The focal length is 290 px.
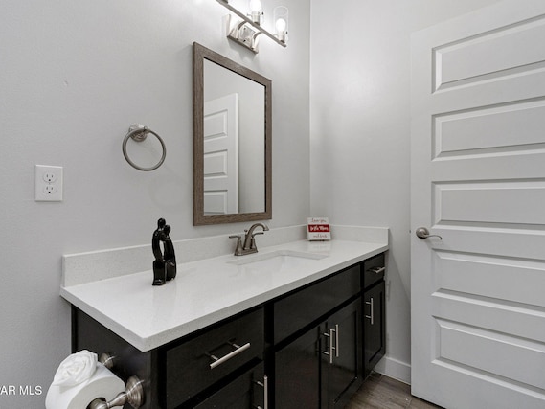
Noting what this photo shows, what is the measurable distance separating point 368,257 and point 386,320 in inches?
22.8

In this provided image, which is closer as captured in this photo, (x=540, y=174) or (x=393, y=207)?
(x=540, y=174)

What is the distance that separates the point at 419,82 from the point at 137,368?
71.5 inches

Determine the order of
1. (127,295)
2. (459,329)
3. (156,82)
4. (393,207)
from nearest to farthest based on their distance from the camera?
(127,295) < (156,82) < (459,329) < (393,207)

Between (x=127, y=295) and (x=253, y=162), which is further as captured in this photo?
(x=253, y=162)

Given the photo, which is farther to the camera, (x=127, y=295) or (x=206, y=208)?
(x=206, y=208)

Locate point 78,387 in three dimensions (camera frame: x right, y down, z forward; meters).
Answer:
(-0.46, 0.43, 0.70)

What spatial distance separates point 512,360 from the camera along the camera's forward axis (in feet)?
4.45

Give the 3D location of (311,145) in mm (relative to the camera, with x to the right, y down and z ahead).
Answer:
(306, -460, 2247)

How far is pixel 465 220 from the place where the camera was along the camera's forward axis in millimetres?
1482

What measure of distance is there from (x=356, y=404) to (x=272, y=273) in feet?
3.43

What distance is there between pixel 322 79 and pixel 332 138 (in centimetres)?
46

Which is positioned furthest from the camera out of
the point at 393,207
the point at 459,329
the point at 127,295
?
the point at 393,207

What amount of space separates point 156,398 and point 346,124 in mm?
1883

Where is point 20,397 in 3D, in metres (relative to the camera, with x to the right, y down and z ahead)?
(-0.79, 0.60, 0.94)

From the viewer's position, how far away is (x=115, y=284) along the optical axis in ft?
3.40

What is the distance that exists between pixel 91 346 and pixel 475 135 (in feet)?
6.05

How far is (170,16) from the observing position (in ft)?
4.28

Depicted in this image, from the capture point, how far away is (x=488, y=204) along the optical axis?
141 cm

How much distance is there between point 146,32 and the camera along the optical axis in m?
1.22

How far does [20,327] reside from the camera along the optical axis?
3.07 feet

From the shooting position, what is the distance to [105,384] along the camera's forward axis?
0.72m

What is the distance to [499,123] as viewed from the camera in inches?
54.0
